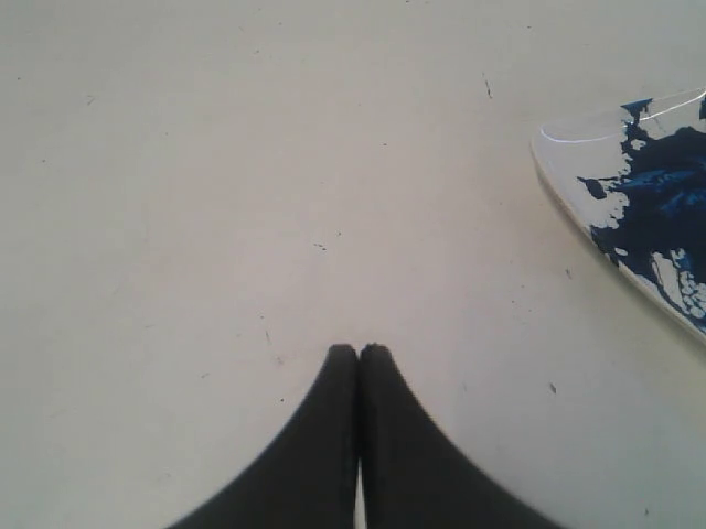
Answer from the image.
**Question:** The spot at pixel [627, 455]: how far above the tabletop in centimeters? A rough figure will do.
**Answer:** around 0 centimeters

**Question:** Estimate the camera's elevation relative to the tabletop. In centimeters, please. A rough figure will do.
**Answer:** around 23 centimeters

